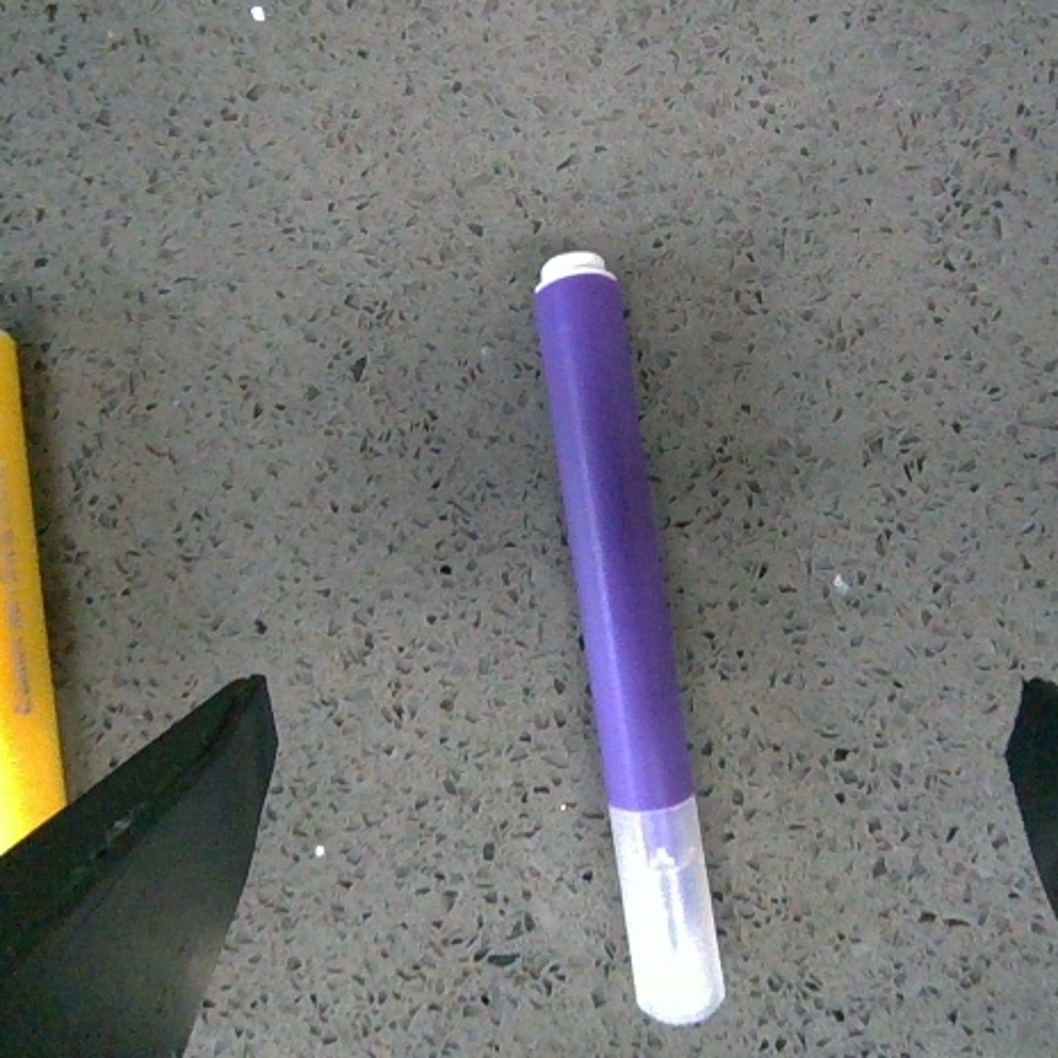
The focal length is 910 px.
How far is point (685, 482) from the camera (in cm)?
16.8
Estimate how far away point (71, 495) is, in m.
0.169
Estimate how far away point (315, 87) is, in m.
0.176
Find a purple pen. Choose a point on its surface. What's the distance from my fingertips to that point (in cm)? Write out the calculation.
Where the fingertips would meet: pixel (629, 716), depth ≈ 10.2 cm
Purple pen: pixel (578, 295), depth ≈ 15.8 cm
Forward = object depth - fingertip depth = 15.8 - 10.2 = 5.6 cm
Right of the fingertips ≈ -0.4 cm
Down from the fingertips ≈ -6.1 cm
Distance = √(forward² + right² + down²) = √(5.6² + (-0.4)² + (-6.1)²) = 8.3 cm
